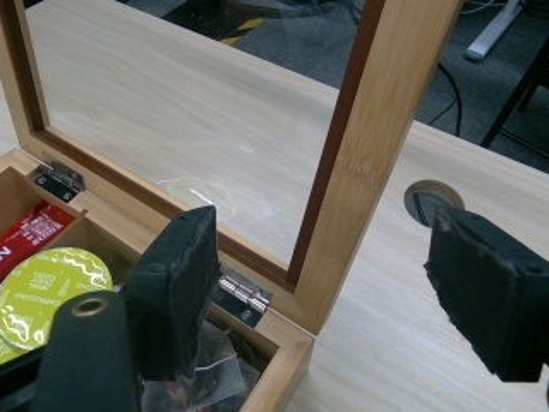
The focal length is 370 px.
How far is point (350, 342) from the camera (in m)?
0.25
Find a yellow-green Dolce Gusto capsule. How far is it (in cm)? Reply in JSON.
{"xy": [62, 272], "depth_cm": 19.4}
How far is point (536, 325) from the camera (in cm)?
6.5
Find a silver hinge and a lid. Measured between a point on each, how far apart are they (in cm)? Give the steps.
Silver hinge: at (242, 297), depth ≈ 18.8 cm
Lid: at (146, 105), depth ≈ 18.0 cm
Offset in the image plane ≈ 10.5 cm
Depth offset = 18.8 - 18.0 = 0.8 cm
Total distance = √(offset in the image plane² + depth offset²) = √(10.5² + 0.8²) = 10.5 cm
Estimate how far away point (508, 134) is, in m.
1.21
